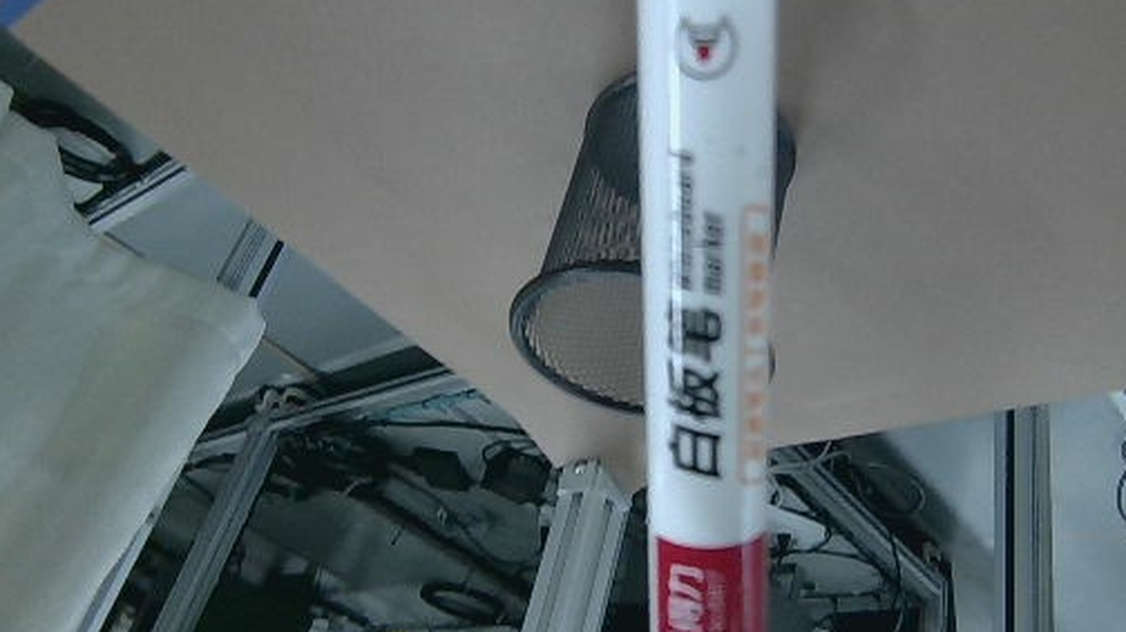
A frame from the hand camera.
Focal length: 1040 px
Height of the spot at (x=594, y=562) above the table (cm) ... 8.1
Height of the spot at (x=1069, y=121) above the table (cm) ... 0.0
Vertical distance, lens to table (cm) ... 28.5
